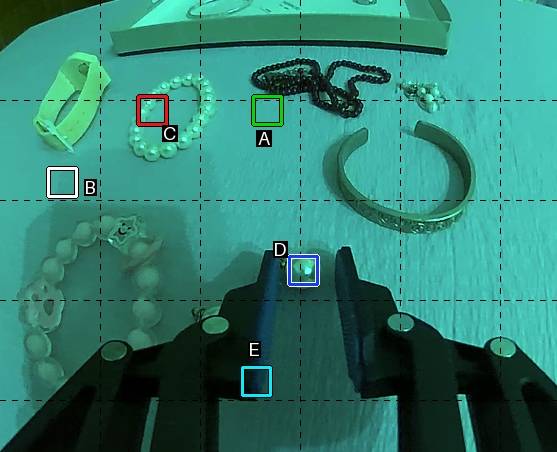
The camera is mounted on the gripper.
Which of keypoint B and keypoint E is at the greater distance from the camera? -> keypoint B
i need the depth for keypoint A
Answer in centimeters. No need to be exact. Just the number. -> 19
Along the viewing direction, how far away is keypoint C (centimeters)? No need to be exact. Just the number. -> 20
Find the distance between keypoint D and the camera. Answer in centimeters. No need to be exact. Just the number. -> 12
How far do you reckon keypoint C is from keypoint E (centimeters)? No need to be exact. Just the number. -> 19
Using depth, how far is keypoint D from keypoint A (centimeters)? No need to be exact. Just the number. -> 11
